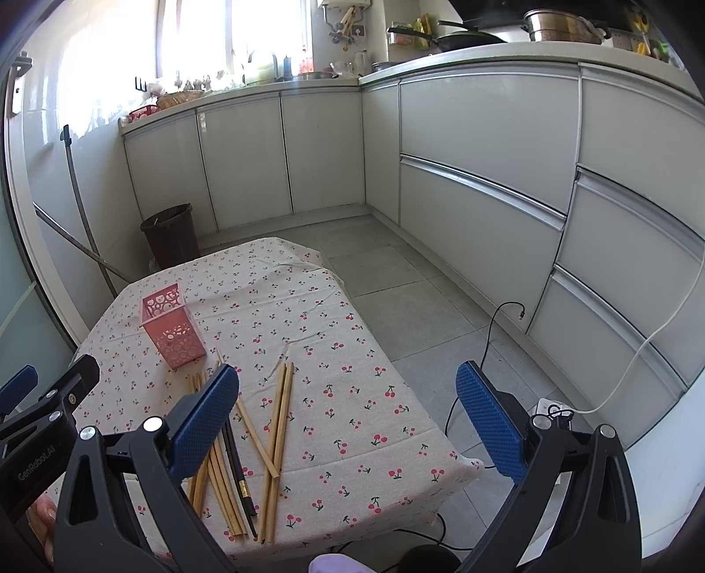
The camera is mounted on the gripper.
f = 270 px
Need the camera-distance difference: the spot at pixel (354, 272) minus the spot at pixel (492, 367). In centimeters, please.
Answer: 41.4
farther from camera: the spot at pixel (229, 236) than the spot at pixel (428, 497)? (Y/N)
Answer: Y
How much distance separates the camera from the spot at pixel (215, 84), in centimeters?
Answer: 123.4
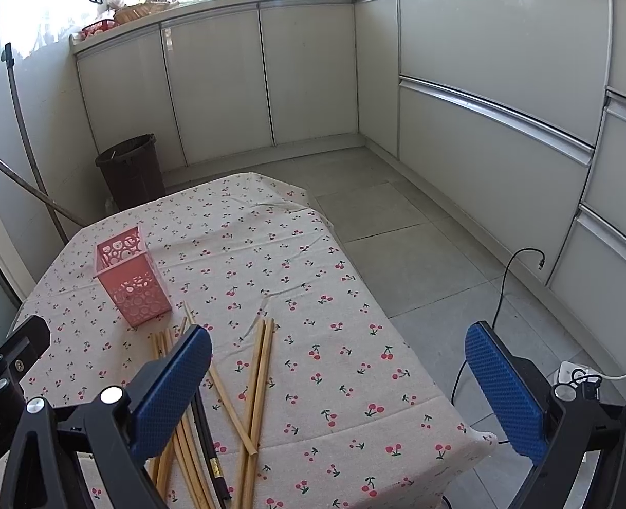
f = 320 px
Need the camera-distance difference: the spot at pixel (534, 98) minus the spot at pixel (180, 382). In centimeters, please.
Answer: 36.5
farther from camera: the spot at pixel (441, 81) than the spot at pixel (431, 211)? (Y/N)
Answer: N
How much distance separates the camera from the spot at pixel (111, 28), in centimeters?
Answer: 89.6
